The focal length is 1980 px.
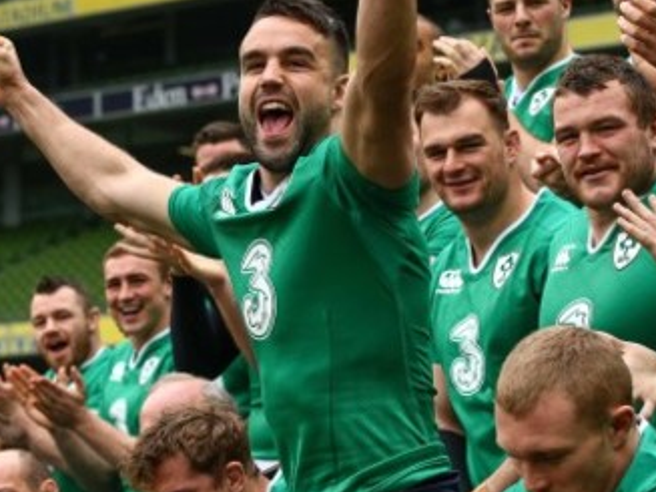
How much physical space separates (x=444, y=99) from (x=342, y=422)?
1141 mm

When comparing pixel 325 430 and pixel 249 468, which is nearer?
pixel 325 430

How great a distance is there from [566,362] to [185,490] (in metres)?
1.77

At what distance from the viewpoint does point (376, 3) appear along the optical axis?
3.81m

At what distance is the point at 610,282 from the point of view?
476 centimetres

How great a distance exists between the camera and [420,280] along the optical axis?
433 cm

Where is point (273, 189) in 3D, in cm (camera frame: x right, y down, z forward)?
(-12, -12, 437)

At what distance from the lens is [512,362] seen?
3602 mm

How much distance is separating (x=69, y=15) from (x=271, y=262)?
23.4 m

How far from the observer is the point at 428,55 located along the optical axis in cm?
597

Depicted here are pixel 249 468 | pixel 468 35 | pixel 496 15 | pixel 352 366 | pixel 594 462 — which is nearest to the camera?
pixel 594 462

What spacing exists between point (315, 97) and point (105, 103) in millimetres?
23231

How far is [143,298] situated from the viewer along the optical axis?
7.57 m

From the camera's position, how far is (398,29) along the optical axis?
12.5ft

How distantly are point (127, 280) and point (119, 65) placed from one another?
74.7 feet

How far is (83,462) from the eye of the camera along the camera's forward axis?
7.50 metres

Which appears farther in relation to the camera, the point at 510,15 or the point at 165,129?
the point at 165,129

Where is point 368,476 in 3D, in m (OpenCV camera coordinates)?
(0.09, 0.50, 4.26)

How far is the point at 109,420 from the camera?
7.79m

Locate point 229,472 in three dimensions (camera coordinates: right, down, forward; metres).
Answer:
(-0.25, 0.59, 5.14)

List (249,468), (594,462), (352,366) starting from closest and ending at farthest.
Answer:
(594,462) → (352,366) → (249,468)

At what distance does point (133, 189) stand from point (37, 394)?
171cm

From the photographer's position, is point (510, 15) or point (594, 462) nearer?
point (594, 462)
